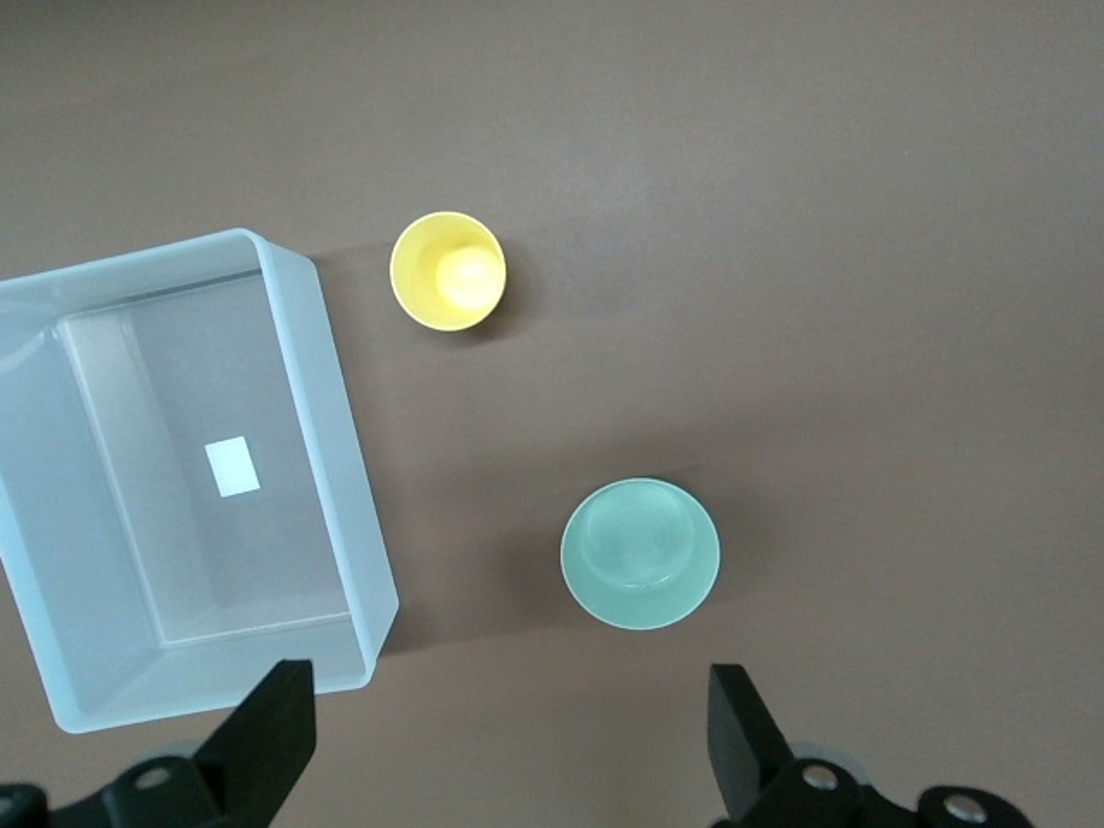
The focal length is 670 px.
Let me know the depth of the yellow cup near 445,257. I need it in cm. 51.3 centimeters
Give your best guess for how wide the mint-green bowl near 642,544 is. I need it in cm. 12.3 centimeters
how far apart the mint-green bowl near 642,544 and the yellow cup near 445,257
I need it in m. 0.275 meters
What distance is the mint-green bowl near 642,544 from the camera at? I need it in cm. 54.5 centimeters
